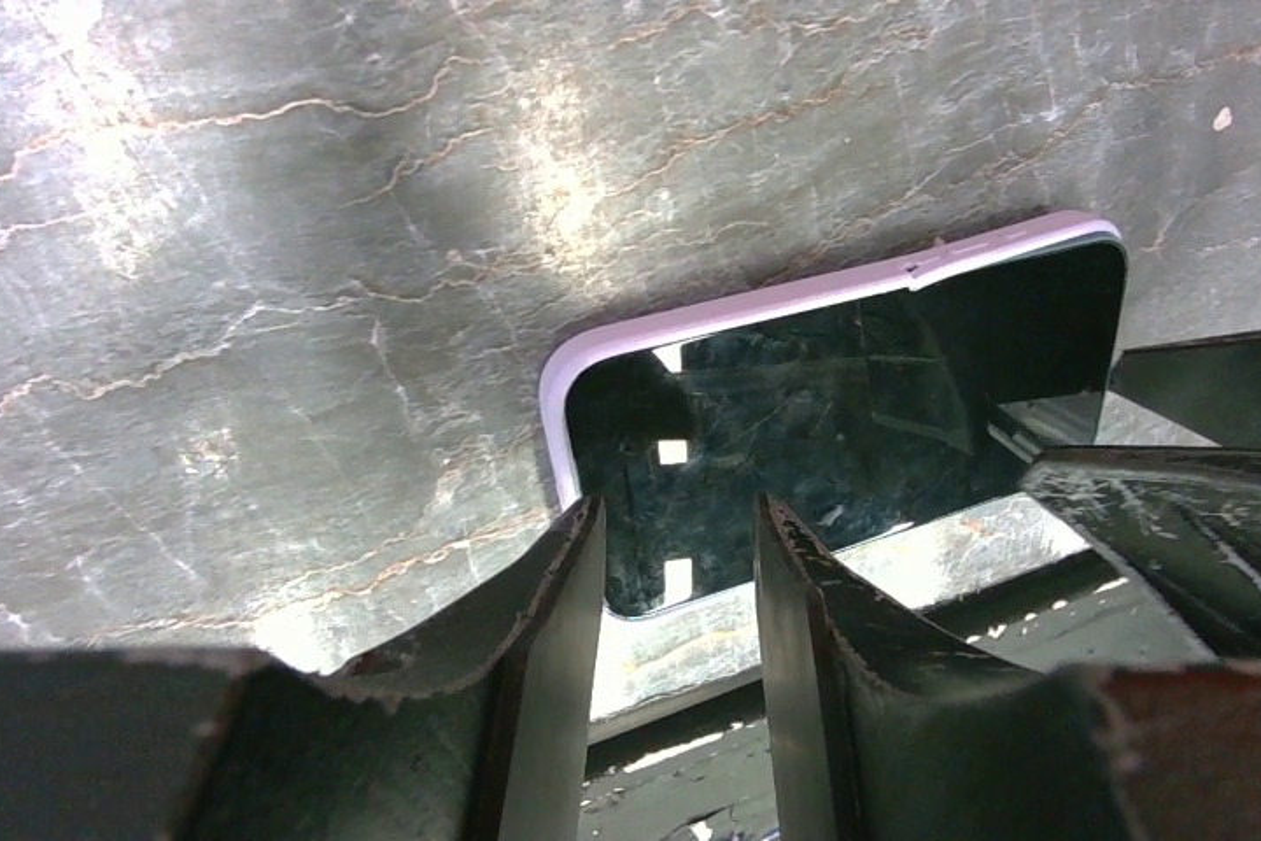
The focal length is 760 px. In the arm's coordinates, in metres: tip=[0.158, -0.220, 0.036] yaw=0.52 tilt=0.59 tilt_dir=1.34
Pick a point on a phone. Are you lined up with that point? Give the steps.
Phone: at (864, 389)
Spot straight below the gripper: (638, 468)
Offset right in the image ≈ 0.058 m
Offset up in the image ≈ 0.009 m
Image right, in the arm's axes = (cos(yaw), sin(yaw)) = (cos(0.52), sin(0.52)) = (0.868, 0.497)
Image up, in the arm's axes = (-sin(yaw), cos(yaw)) = (-0.497, 0.868)
Move = offset right · image right + offset up · image up = 0.058 · (0.868, 0.497) + 0.009 · (-0.497, 0.868) = (0.046, 0.037) m
Target = tip + move = (0.158, -0.220) + (0.046, 0.037) = (0.204, -0.183) m
Length of the move = √(0.046² + 0.037²) = 0.059 m
Lined up (within 0.02 m)? 0.059 ≥ 0.02, so no
